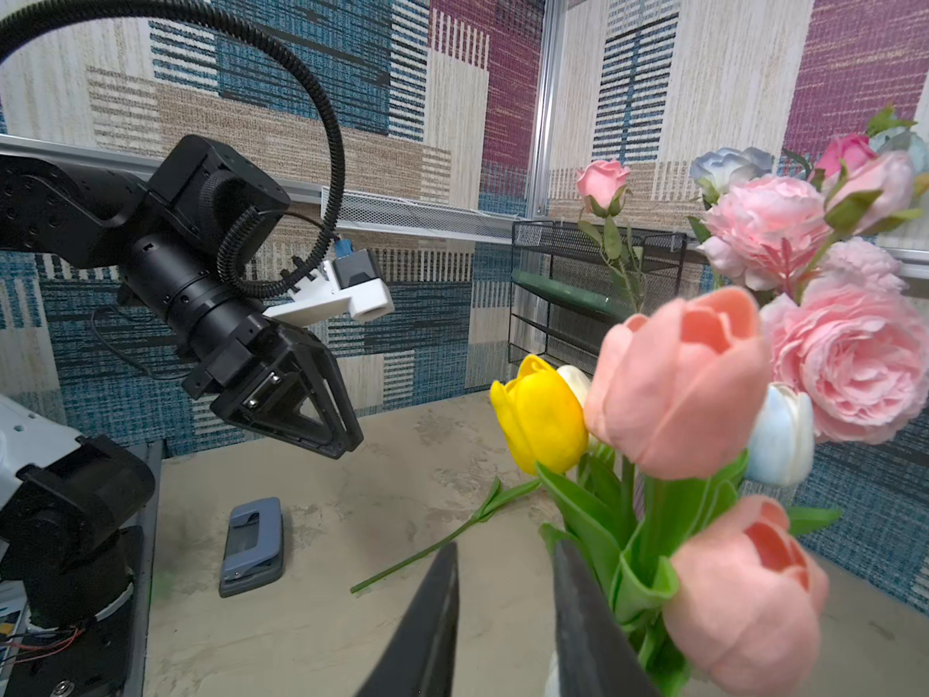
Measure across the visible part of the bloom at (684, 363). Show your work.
Actual size ~ 4.0 cm
Opposite edges: (652, 475), (705, 295)
Size in pixels = sqrt((705 - 652)**2 + (475 - 295)**2) = 188 px
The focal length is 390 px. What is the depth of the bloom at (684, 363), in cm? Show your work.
Depth = focal length * actual size / size in pixels = 390 * 4.0 / 188 = 8.3 cm
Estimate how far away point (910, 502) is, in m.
0.502
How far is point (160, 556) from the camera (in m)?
0.439
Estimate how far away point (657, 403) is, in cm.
8.4
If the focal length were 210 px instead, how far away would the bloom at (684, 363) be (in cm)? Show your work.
Depth = focal length * actual size / size in pixels = 210 * 4.0 / 188 = 4.5 cm
